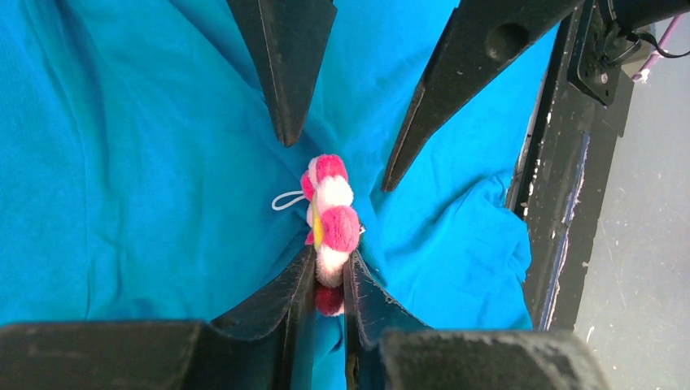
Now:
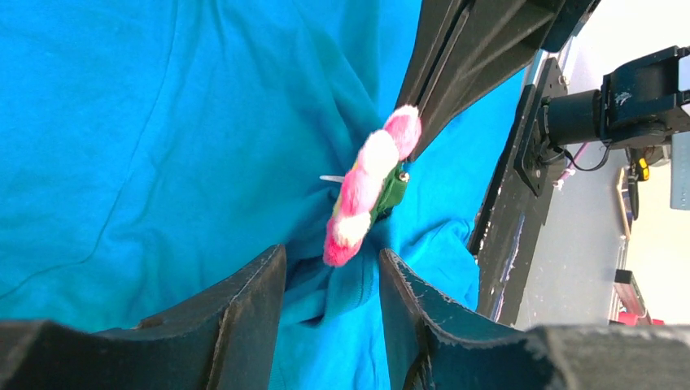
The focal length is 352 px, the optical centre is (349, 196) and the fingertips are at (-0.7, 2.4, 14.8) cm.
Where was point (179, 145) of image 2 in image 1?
[127, 212]
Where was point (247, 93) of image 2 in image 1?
[173, 131]
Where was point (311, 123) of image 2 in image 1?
[251, 140]
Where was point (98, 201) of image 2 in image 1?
[73, 294]
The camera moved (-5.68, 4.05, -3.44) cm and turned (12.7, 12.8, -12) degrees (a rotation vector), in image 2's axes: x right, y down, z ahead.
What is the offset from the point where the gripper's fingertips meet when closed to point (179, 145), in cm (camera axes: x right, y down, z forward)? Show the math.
Match in image 1: (127, 212)
Lens distortion: small
Corrected for the turn = (127, 212) rotated by (-12.7, -12.8, 12) degrees = (-17, 236)
Shift in x = -17 - 179 = -196 px
Pixels from centre = -17 - 349 = -366 px
Depth = (focal length * move right - pixels from centre * move ahead) / shift = (352 * (-5.68) - (-366) * (-3.44)) / (-196) = (-1999.36 - 1259.04) / (-196) = -3258.4 / (-196) = 16.6 cm
Right of the camera = (x - centre x) * depth / focal length = (179 - 349) * 16.6 / 352 = -8.0 cm
Down from the camera = (y - centre y) * depth / focal length = (145 - 196) * 16.6 / 352 = -2.4 cm
From the fingertips = (right, down, depth) - fingertips = (-8.0, -2.4, 16.6) - (-0.7, 2.4, 14.8) = (-7.3, -4.8, 1.8) cm
Between the fingers? no
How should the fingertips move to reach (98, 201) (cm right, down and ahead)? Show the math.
Match in image 1: (73, 294)
Lens distortion: small
Corrected for the turn = (73, 294) rotated by (-12.7, -12.8, 12) degrees = (-151, 330)
Shift in x = -151 - 98 = -249 px
Pixels from centre = -151 - 349 = -500 px
Depth = (focal length * move right - pixels from centre * move ahead) / shift = (352 * (-5.68) - (-500) * (-3.44)) / (-249) = (-1999.36 - 1720) / (-249) = -3719.36 / (-249) = 14.9 cm
Right of the camera = (x - centre x) * depth / focal length = (98 - 349) * 14.9 / 352 = -10.6 cm
Down from the camera = (y - centre y) * depth / focal length = (201 - 196) * 14.9 / 352 = 0.2 cm
From the fingertips = (right, down, depth) - fingertips = (-10.6, 0.2, 14.9) - (-0.7, 2.4, 14.8) = (-9.9, -2.2, 0.1) cm
Between the fingers? no
